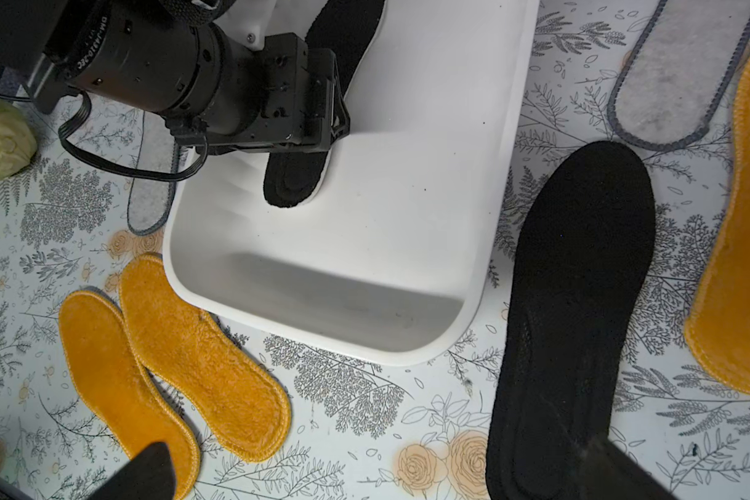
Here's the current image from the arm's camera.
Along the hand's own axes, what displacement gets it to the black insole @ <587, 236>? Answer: Right by 14.2cm, down by 4.0cm, forward by 18.3cm.
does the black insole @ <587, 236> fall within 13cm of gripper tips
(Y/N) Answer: N.
